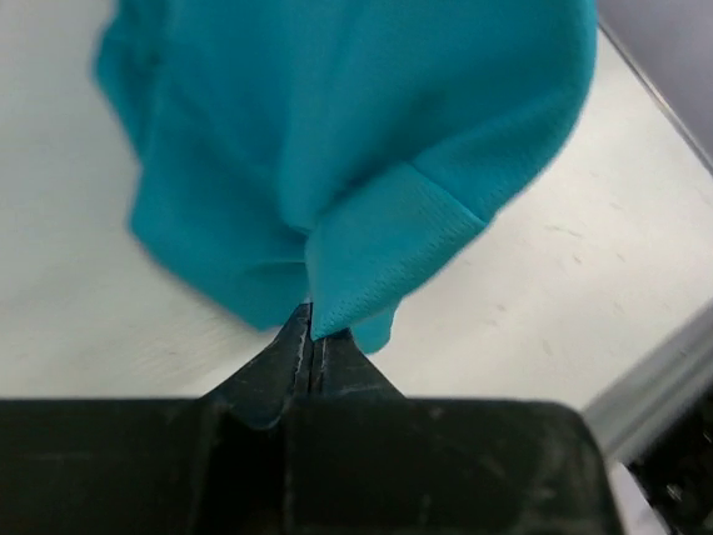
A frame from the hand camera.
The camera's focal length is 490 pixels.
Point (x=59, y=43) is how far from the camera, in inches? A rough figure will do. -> Roughly 15 inches.
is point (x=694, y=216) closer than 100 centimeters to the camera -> yes
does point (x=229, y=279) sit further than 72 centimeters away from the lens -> no
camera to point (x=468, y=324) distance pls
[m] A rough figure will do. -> Somewhere near 0.41 meters.
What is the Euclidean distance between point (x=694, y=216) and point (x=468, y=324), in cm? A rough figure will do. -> I get 31 centimeters.
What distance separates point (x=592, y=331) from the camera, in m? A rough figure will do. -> 0.45 meters.
